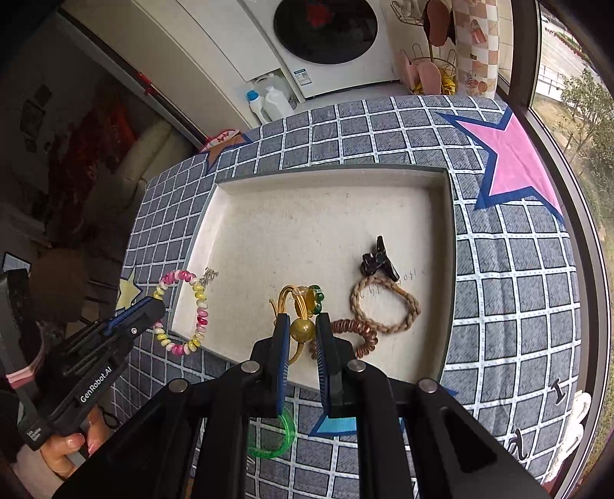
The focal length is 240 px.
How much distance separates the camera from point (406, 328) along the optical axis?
0.587 feet

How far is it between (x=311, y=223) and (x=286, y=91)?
129.3 cm

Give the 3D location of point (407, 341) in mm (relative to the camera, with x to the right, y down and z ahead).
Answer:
(91, 67, 180)

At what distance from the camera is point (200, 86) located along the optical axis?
0.79 m

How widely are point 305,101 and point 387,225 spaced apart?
54.14 inches

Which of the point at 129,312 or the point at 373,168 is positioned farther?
the point at 373,168

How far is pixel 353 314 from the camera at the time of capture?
206mm

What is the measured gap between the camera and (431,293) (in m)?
0.18

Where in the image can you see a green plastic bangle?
(274, 440)

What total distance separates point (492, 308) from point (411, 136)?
0.715 ft

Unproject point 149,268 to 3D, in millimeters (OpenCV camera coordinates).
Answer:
(-279, 11, 372)

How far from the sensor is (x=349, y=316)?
0.677ft

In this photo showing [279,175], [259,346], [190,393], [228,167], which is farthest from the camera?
[228,167]

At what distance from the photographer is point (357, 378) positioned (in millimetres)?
68

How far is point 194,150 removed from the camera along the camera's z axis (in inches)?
50.45

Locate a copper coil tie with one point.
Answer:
[355, 328]

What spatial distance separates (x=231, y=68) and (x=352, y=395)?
1.47 m

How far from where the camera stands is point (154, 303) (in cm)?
17.2

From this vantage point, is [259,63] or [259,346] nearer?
[259,346]
